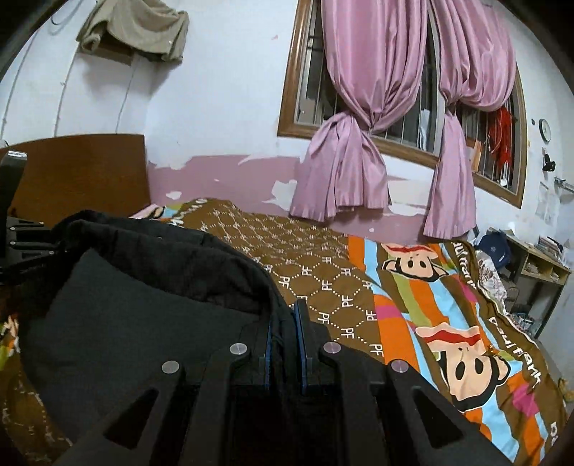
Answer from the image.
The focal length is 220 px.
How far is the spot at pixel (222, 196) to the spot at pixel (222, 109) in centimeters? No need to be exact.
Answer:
52 centimeters
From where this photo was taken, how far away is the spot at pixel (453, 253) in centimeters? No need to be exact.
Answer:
88 centimeters
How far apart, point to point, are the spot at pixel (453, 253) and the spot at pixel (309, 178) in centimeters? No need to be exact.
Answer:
84 centimeters
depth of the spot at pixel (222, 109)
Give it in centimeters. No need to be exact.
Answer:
102 centimeters
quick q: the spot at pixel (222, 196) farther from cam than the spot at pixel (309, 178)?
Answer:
yes
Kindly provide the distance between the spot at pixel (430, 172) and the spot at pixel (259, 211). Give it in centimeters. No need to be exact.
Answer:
100 centimeters
